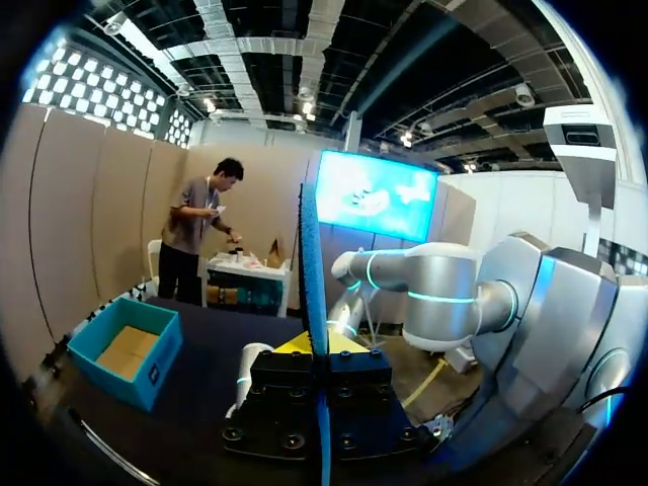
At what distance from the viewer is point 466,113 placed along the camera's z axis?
3405 mm

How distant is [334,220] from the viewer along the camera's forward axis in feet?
6.205

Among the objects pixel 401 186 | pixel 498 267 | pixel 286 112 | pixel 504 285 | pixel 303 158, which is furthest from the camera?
pixel 286 112

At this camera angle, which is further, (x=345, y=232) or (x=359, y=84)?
(x=359, y=84)

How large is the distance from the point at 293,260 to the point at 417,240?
1.279 metres

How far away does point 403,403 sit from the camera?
1300 millimetres

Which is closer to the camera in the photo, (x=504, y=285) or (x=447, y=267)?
(x=447, y=267)

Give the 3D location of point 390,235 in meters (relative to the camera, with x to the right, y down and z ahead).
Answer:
(0.599, -0.112, 1.818)

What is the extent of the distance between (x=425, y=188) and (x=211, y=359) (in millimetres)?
1877

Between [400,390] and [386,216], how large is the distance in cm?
153.8

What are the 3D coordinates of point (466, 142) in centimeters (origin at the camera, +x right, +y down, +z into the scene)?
(401.0, -294.9, 442.3)

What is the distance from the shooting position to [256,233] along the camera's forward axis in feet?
7.332

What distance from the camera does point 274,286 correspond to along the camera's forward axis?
191.4 centimetres

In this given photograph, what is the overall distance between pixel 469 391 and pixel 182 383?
227.4 centimetres

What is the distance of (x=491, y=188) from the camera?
219.9 centimetres

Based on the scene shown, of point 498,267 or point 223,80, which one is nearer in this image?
point 498,267

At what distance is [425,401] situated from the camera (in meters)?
1.309

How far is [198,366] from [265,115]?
22.192ft

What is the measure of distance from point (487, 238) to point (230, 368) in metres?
3.065

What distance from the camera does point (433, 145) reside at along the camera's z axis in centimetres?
559.2

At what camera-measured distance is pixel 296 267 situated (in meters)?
2.265

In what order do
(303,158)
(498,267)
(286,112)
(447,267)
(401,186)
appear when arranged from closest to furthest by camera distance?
1. (447,267)
2. (498,267)
3. (401,186)
4. (303,158)
5. (286,112)

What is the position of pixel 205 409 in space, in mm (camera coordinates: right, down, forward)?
(-329, 453, 404)
